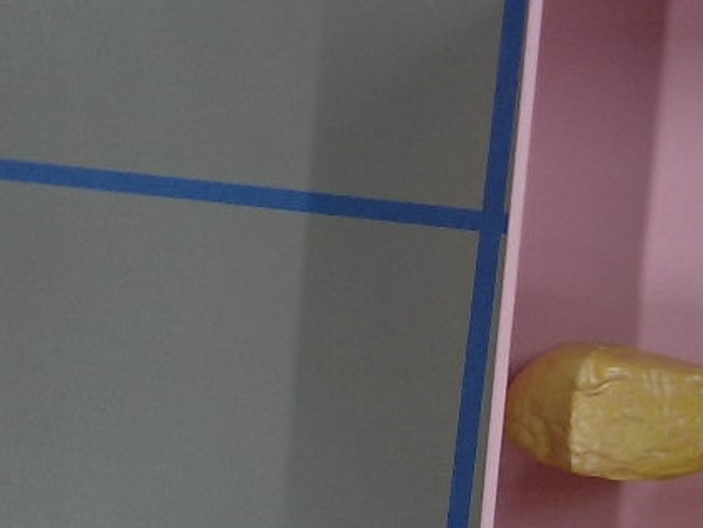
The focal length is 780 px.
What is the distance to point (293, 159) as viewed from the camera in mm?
371

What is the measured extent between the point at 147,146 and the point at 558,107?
0.19 metres

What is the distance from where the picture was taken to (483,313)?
0.36 m

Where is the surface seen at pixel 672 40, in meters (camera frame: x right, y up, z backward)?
(0.146, 0.101, -0.352)

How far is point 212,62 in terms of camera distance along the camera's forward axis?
0.38 m

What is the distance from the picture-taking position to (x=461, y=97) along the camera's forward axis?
36.3cm

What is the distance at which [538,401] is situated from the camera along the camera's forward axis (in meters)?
0.32

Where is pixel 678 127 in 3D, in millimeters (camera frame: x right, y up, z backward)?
(149, 62, -351)

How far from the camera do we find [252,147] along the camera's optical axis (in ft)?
1.23

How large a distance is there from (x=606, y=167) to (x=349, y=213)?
12.1cm

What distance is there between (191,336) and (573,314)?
18.2 cm

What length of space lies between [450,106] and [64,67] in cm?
18.5

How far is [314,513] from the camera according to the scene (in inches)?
14.56

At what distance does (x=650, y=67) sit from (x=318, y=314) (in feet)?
0.63

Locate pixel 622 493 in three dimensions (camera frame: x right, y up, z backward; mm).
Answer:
(126, -107, -354)

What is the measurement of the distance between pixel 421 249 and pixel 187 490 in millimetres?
162

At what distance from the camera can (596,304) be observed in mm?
355

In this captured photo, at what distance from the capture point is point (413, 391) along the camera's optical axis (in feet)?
1.20
